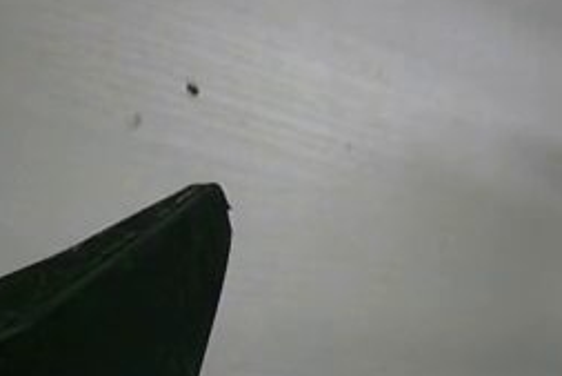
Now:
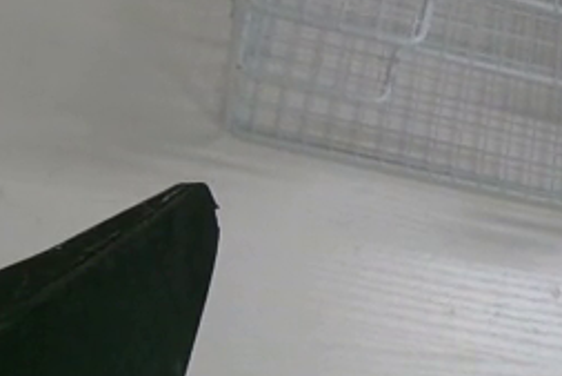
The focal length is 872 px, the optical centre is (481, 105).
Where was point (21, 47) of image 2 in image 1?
out of view
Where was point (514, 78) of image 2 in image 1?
out of view
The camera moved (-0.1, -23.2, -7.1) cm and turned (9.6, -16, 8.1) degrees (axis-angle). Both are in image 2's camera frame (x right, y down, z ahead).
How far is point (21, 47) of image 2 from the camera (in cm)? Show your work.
Match in image 1: out of view, so can't triangulate
Estimated depth ≈ 41.0 cm
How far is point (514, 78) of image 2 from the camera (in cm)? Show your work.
Match in image 1: out of view, so can't triangulate
Estimated depth ≈ 47.7 cm
